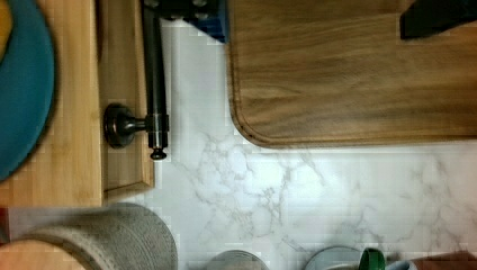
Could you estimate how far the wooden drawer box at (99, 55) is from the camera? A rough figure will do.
36 cm.

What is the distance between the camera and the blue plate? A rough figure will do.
34 cm.

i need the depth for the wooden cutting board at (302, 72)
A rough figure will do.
42 cm.

